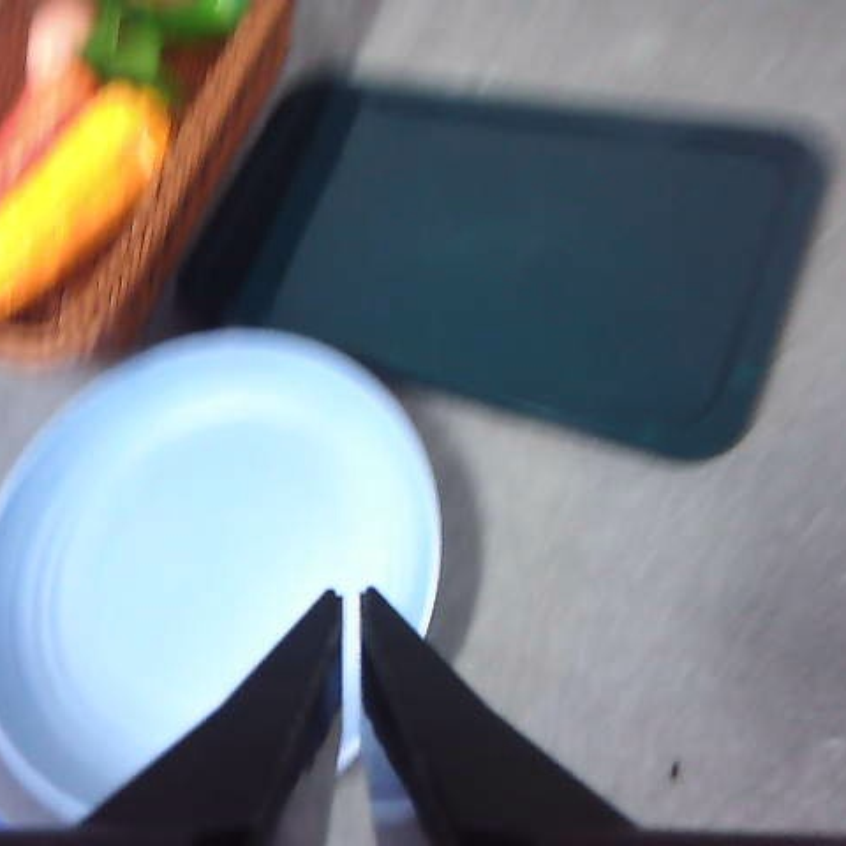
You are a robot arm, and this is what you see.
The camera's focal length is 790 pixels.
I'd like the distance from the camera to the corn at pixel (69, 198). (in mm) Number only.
381
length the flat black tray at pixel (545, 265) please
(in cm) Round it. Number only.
26
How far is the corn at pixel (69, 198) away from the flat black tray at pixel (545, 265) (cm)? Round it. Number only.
22
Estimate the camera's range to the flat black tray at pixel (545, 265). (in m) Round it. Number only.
0.34
